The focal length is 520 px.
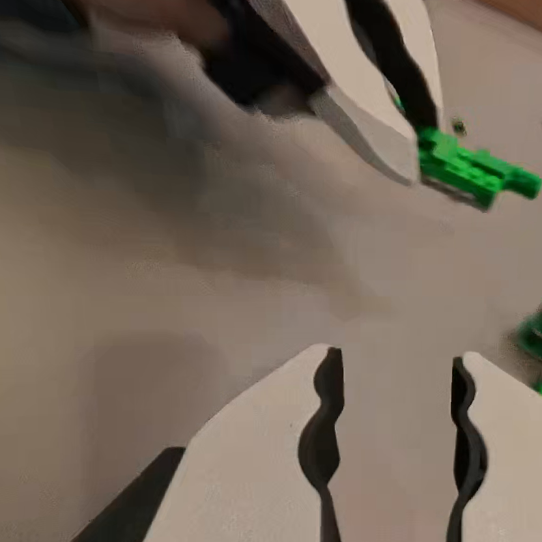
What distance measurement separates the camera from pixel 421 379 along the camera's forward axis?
0.244 meters

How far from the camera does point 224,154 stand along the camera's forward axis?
0.285 metres

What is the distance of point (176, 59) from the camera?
1.017 ft

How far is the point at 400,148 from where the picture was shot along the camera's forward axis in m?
0.221

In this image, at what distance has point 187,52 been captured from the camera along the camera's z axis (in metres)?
0.315

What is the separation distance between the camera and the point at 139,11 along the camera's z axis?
0.239 m

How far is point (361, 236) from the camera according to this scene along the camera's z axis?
0.285 m

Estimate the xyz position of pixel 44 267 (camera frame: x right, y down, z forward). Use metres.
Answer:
(-0.079, 0.003, 0.223)

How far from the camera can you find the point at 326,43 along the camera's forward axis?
0.205m

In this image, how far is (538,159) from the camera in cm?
39.2
